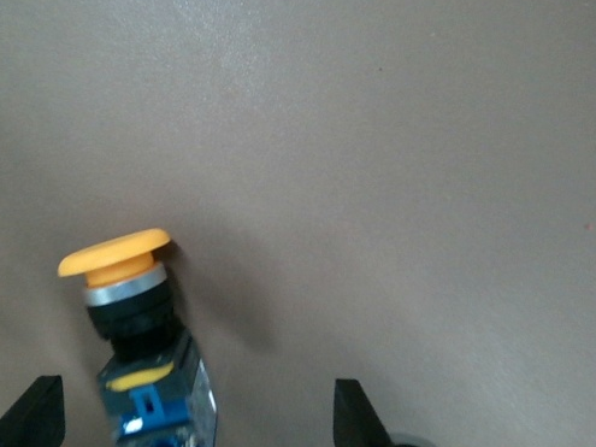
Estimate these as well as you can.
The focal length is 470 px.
Operator check: the yellow-capped button near (x=141, y=351) left or right of TCP?
Left.

